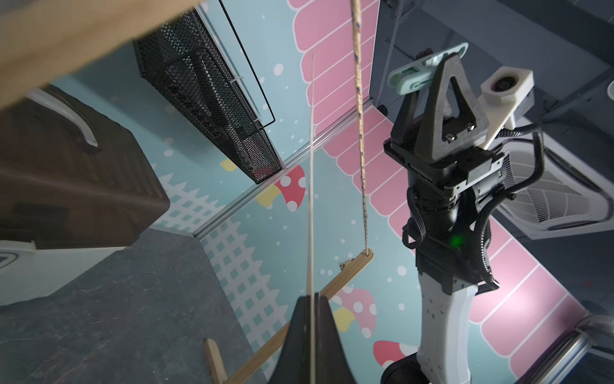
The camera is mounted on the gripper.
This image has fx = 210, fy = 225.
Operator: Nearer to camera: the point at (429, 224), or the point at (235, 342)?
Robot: the point at (429, 224)
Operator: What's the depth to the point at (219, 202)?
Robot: 848mm
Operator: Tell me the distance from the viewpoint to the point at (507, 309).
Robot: 672mm
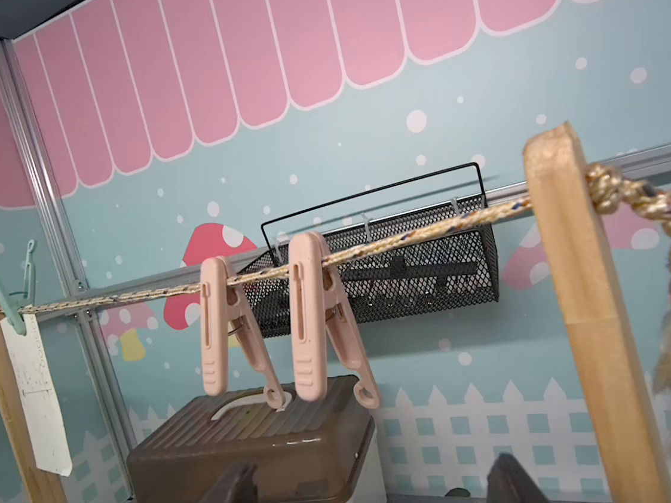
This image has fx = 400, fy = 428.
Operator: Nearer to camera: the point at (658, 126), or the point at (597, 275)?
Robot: the point at (597, 275)
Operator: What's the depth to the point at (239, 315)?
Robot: 199mm
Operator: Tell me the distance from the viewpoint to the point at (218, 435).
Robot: 559mm
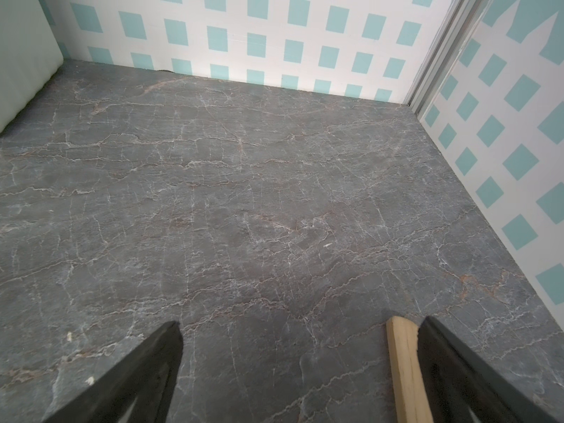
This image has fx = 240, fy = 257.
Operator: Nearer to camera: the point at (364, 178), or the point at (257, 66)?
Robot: the point at (364, 178)
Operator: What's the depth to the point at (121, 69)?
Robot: 355mm
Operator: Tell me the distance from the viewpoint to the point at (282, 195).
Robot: 248mm
